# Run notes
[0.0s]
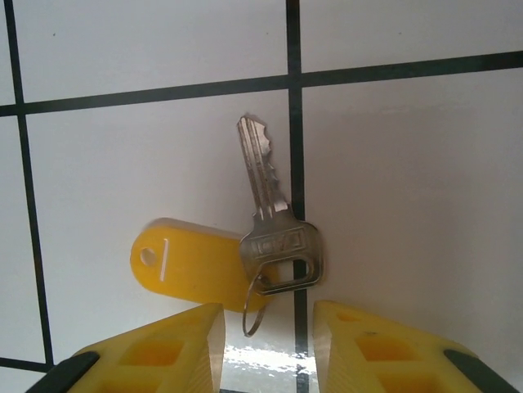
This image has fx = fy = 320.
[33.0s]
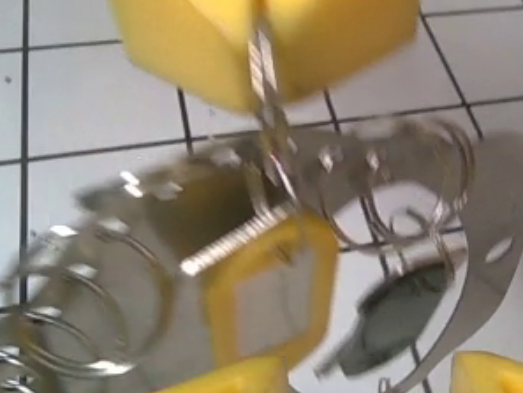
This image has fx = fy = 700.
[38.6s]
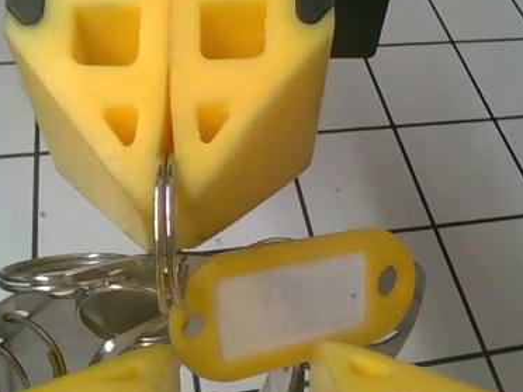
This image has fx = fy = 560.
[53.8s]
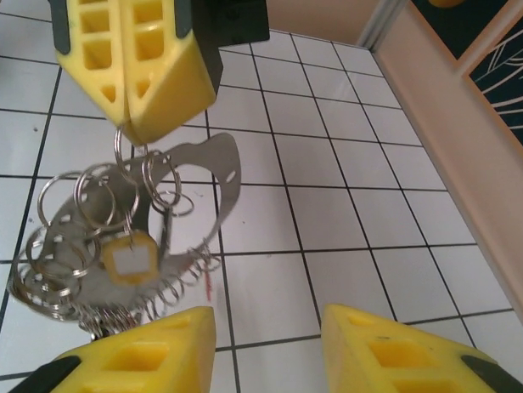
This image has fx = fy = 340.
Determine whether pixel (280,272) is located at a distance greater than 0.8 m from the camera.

No

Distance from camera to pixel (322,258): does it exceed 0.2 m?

Yes

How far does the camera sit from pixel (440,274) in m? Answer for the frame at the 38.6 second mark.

~0.422 m

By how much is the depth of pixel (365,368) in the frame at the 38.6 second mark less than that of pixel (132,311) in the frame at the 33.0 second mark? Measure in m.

0.026 m

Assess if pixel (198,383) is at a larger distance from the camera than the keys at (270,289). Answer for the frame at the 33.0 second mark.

No

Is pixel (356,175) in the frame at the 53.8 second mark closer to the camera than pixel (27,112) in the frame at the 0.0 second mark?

No

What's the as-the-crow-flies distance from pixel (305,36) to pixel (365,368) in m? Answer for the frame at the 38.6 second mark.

~0.049 m

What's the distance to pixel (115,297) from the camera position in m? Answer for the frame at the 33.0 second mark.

~0.107 m

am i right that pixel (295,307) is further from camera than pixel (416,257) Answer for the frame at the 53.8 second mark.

No

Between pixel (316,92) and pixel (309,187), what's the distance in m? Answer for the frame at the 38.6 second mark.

~0.357 m

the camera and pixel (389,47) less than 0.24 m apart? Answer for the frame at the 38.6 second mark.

No

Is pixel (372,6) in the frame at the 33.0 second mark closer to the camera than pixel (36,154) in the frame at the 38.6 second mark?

Yes

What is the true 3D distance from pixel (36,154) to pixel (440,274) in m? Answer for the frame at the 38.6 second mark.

~0.320 m

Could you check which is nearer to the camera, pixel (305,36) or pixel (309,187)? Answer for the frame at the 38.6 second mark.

Pixel (305,36)

